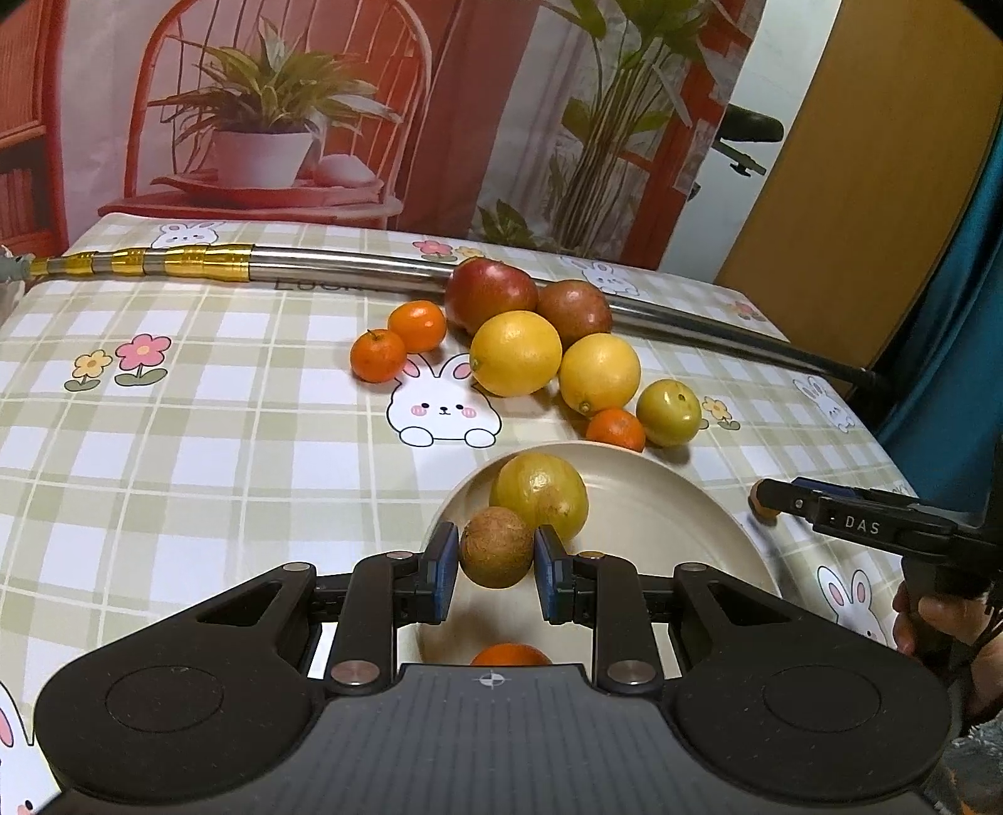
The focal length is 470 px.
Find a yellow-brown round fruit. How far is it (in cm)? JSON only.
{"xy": [496, 544], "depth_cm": 13.9}
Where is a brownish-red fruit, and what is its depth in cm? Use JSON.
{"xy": [482, 289], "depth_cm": 31.5}
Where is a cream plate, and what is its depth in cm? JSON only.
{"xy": [649, 516], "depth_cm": 26.0}
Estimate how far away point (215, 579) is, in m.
0.172
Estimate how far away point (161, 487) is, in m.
0.191
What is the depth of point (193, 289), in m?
0.306
